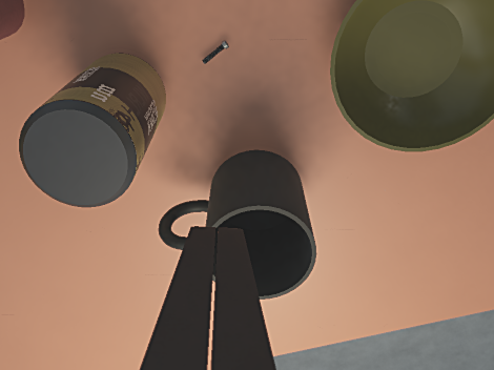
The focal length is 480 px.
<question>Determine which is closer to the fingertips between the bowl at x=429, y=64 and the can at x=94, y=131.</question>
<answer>can</answer>
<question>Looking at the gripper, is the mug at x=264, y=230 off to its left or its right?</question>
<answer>right</answer>
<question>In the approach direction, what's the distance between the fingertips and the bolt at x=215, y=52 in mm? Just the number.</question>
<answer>241</answer>
